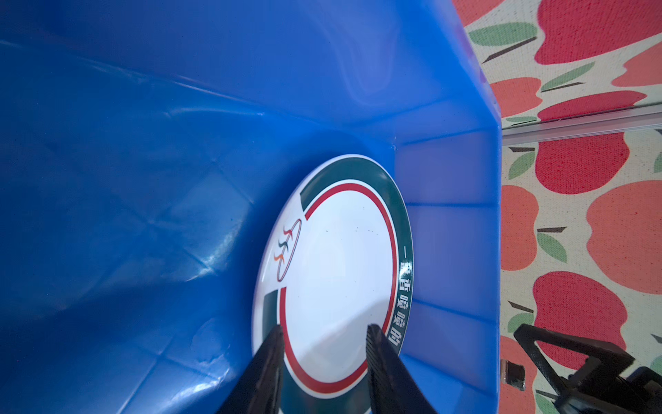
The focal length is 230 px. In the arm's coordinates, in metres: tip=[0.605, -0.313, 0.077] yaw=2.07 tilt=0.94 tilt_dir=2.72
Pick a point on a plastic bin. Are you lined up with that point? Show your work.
Plastic bin: pixel (176, 109)
Where the gripper would land, going straight down: (273, 312)
Offset right in the picture: about -0.042 m
Offset up in the picture: about 0.088 m
Picture right, in the arm's axes = (cos(yaw), sin(yaw)) = (cos(2.07), sin(2.07)) = (-0.479, 0.878)
Picture up, in the arm's axes = (-sin(yaw), cos(yaw)) = (-0.878, -0.479)
Move = offset right * picture right + offset up * picture up = -0.042 * (-0.479, 0.878) + 0.088 * (-0.878, -0.479) = (-0.057, -0.079) m
Goal = tip + move = (0.605, -0.313) + (-0.057, -0.079) = (0.548, -0.392) m
Length of the move = sqrt((-0.057)^2 + (-0.079)^2) = 0.097 m
Lined up (within 0.02 m)? 0.097 >= 0.02, so no
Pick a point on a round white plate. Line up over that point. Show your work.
Round white plate: pixel (336, 268)
Where the gripper would land, going straight down: (273, 312)
Offset right in the picture: about 0.063 m
Offset up in the picture: about 0.009 m
Picture right, in the arm's axes = (cos(yaw), sin(yaw)) = (cos(2.07), sin(2.07)) = (-0.479, 0.878)
Picture up, in the arm's axes = (-sin(yaw), cos(yaw)) = (-0.878, -0.479)
Move = offset right * picture right + offset up * picture up = 0.063 * (-0.479, 0.878) + 0.009 * (-0.878, -0.479) = (-0.038, 0.051) m
Goal = tip + move = (0.605, -0.313) + (-0.038, 0.051) = (0.567, -0.262) m
Length of the move = sqrt((-0.038)^2 + 0.051^2) = 0.064 m
Lined up before the move (within 0.02 m)? 0.064 >= 0.02, so no
